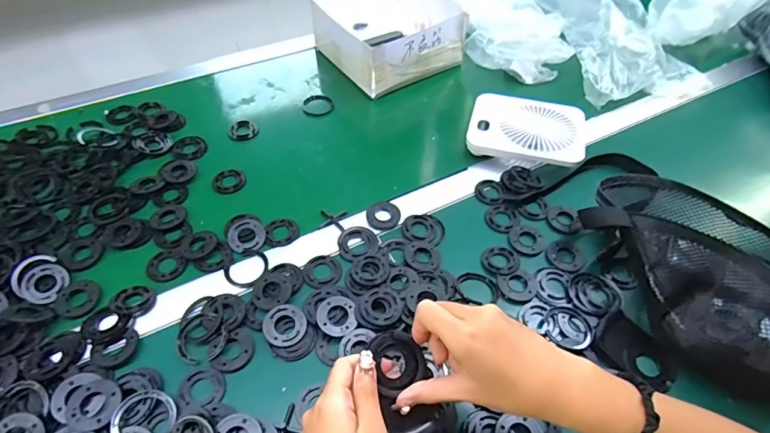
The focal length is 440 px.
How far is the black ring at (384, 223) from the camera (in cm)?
56.6
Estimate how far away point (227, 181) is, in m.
0.603
